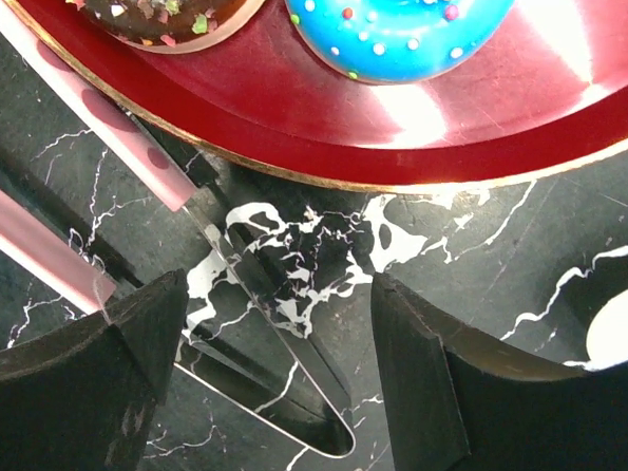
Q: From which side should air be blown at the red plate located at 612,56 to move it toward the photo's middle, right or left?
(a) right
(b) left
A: (a) right
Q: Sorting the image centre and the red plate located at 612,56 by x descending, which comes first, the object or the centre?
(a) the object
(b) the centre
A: (a) the object
